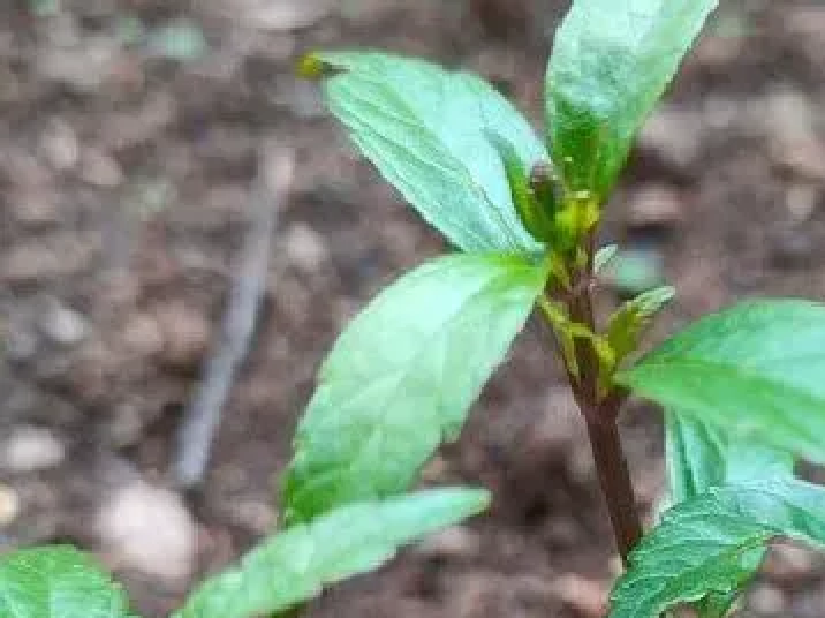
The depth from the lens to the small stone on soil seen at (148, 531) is 48 centimeters.
